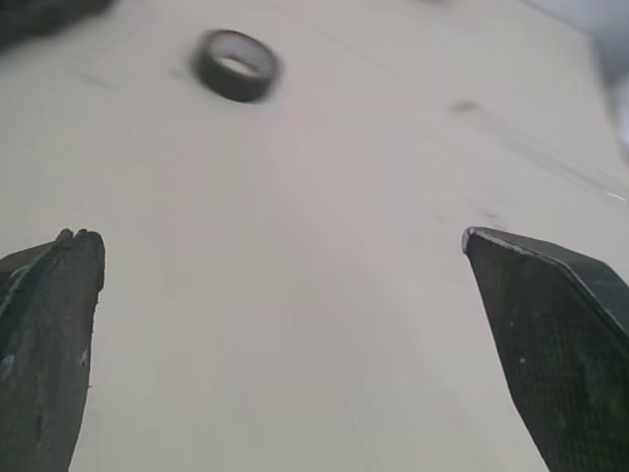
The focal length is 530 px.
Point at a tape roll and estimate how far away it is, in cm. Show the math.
Pixel: (237, 66)
Endpoints: (198, 47), (274, 85)
Span in pixels = sqrt((274 - 198)^2 + (85 - 47)^2) = 85 px
Real span ≈ 4.5 cm
Depth = focal length * real span / span in pixels = 530 * 4.5 / 85 = 28.1 cm
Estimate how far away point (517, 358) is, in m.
0.084
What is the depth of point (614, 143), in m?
0.455
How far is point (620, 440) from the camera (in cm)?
6.1
